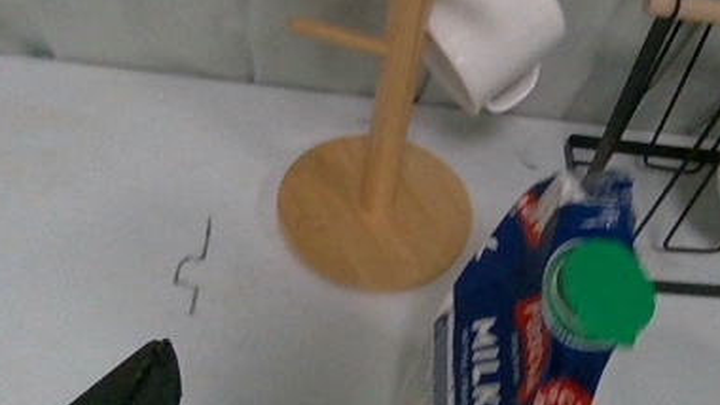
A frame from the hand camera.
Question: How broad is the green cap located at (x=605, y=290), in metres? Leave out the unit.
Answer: 0.029

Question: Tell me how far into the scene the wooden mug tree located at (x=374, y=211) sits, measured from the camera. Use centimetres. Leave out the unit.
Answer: 47.8

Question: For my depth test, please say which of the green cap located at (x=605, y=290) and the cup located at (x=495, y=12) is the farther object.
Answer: cup

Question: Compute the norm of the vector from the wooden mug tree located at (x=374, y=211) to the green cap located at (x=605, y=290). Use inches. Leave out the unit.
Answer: 10.7

